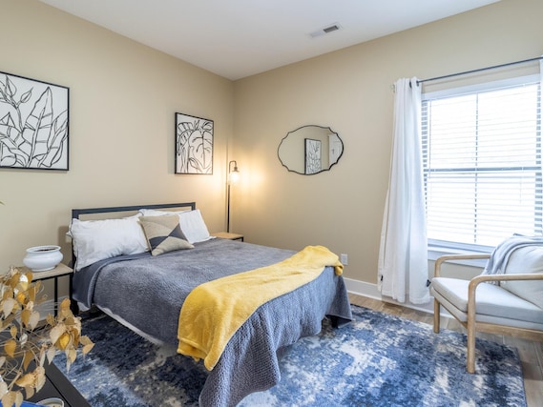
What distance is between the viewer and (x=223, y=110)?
4389 millimetres

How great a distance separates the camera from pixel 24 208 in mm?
2533

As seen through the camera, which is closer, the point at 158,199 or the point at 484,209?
the point at 484,209

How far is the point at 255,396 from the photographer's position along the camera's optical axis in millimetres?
1788

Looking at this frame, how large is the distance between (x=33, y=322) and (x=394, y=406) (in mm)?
1842

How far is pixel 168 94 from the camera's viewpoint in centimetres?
363

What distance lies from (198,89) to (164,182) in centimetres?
131

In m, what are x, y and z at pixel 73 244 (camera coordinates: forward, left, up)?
(2.63, 1.71, -0.36)

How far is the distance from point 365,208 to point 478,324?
1568 mm

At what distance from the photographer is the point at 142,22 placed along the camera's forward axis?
2.90 m

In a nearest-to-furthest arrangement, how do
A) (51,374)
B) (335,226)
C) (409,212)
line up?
(51,374), (409,212), (335,226)

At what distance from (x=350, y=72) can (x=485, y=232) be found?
6.81ft

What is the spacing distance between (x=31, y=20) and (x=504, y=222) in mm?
4365

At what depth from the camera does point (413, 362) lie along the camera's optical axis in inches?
86.1

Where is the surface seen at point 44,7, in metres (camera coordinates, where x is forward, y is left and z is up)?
(2.58, 1.94, 1.68)

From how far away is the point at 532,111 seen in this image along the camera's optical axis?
2.65 m

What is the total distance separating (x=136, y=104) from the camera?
3.32 m

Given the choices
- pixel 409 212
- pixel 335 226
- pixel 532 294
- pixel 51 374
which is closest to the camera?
pixel 51 374

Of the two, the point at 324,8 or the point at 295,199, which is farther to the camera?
the point at 295,199

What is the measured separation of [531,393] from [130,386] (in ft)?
7.80

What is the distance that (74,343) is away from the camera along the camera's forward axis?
0.68m

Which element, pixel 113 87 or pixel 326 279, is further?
pixel 113 87

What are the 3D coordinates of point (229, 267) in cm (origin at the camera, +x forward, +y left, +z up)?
(240, 33, -50)
